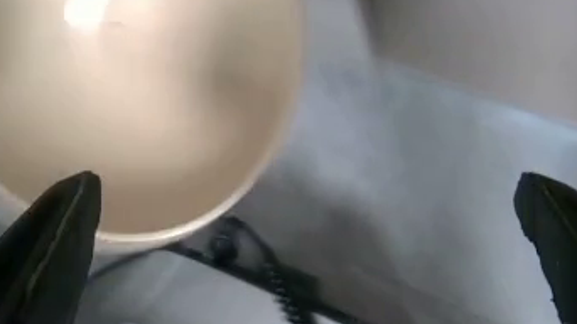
[request] I wonder if pixel column 318, row 321 is further away from the camera than pixel column 333, row 159. True or false?
[reply] False.
[request] Pixel column 324, row 44 and pixel column 429, row 93: distance?
[reply] Approximately 0.202 metres.
[request] From the camera, how far is pixel column 429, row 93?
[reply] Approximately 0.744 metres.
[request] Give me the range from the camera to pixel column 324, row 44.
[reply] Approximately 0.611 metres.
